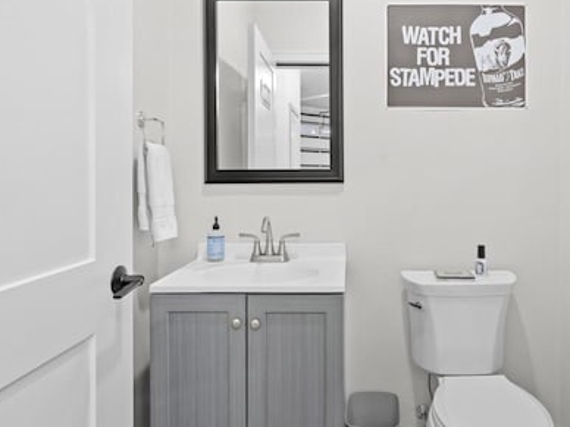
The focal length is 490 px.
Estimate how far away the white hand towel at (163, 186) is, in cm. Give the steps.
Endpoints: (155, 142), (164, 241)
True size ≈ 36.0 cm
Size in the image = √((164 - 155)² + (241 - 142)²) = 99 px
Distance from the camera = focal length · true size / size in the image = 490 · 36.0 / 99 = 178.2 cm
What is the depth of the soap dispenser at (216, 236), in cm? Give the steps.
Endpoints: (216, 215), (214, 262)
True size ≈ 18.8 cm
Size in the image = √((216 - 214)² + (262 - 215)²) = 47 px
Distance from the camera = focal length · true size / size in the image = 490 · 18.8 / 47 = 196.0 cm
